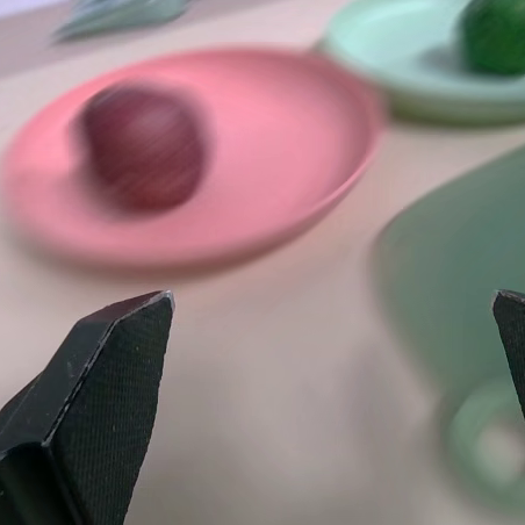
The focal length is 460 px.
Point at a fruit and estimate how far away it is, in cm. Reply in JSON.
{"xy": [139, 143], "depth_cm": 20.0}
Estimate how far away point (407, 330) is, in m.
0.17
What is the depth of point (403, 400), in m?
0.15
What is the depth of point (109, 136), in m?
0.20
